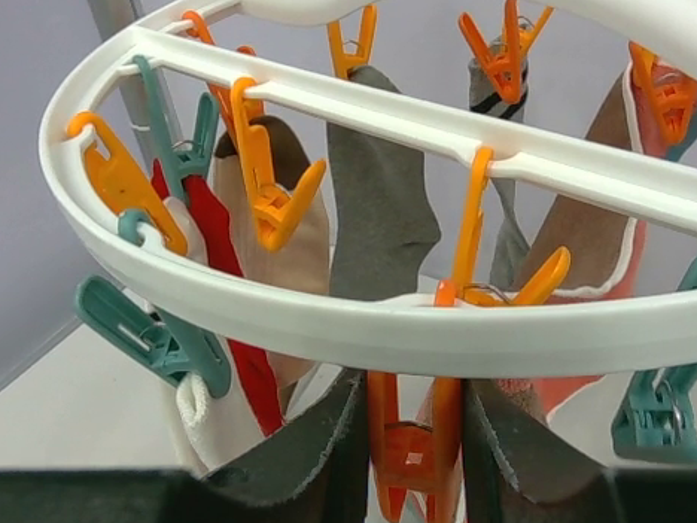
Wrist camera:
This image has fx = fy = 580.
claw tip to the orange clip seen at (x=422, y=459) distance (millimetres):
25
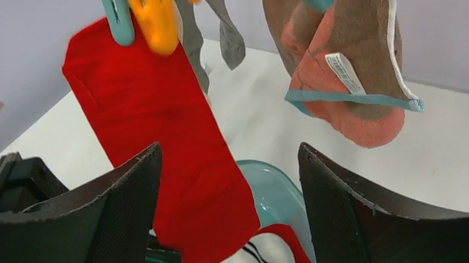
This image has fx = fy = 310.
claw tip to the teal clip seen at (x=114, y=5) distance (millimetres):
109
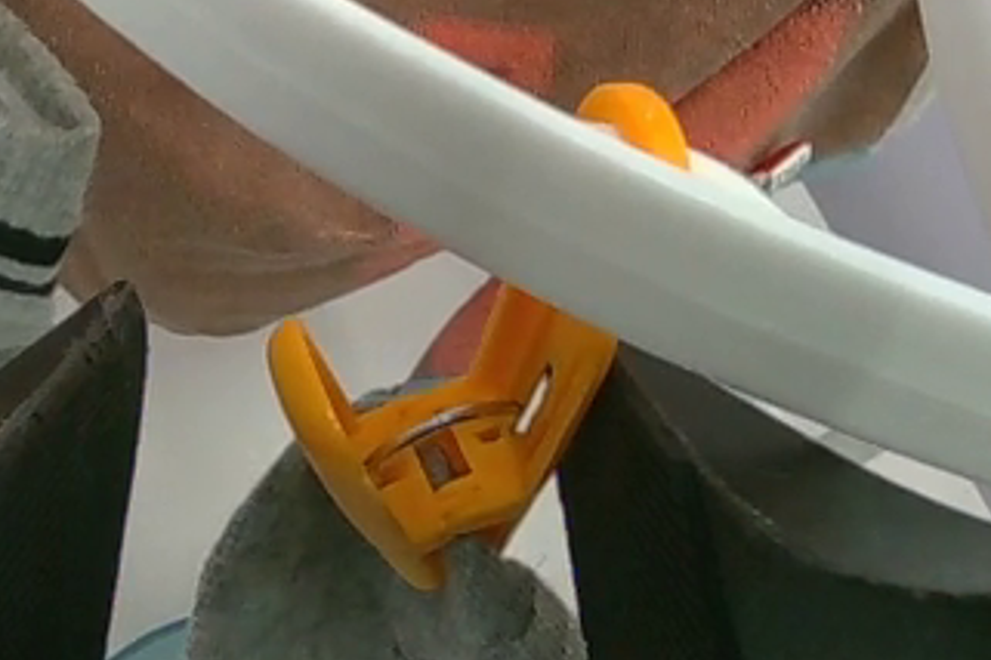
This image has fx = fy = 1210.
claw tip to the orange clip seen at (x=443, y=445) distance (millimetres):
27
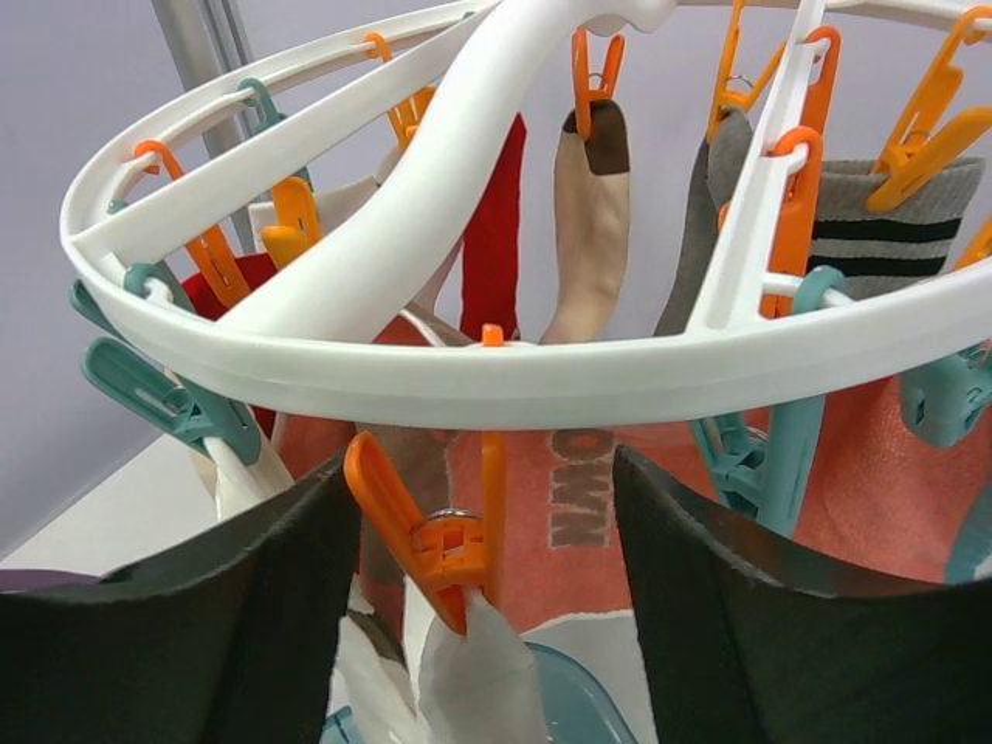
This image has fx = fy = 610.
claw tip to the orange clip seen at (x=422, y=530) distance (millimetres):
27
